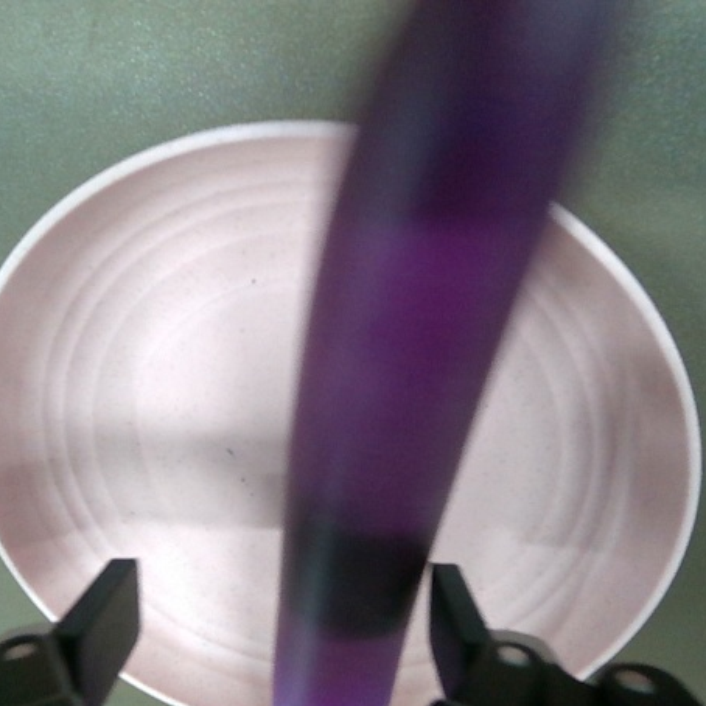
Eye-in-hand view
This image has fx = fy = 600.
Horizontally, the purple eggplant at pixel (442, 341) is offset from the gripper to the right.
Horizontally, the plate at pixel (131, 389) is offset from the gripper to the left.
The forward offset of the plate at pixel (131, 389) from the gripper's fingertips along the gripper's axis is 2.2 cm.
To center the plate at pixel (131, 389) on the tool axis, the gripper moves 4.7 cm left and 5.8 cm up.
